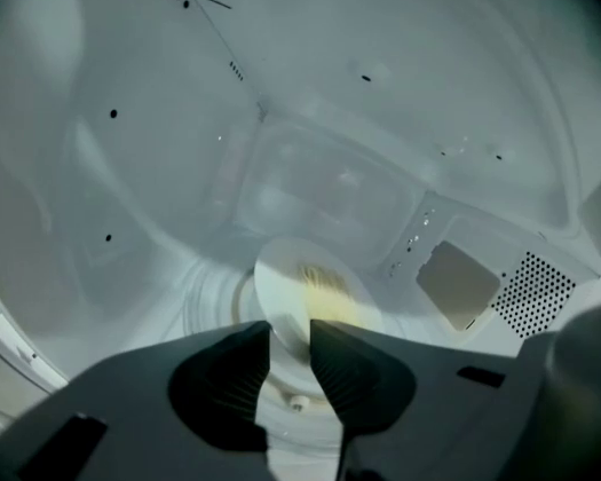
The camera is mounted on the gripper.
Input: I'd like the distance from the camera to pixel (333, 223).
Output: 25.2 centimeters
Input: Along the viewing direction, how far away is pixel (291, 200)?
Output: 23.2 centimeters
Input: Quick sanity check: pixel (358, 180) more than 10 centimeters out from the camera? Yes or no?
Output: yes
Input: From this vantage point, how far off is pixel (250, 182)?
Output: 21.1 centimeters
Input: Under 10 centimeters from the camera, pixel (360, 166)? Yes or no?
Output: no
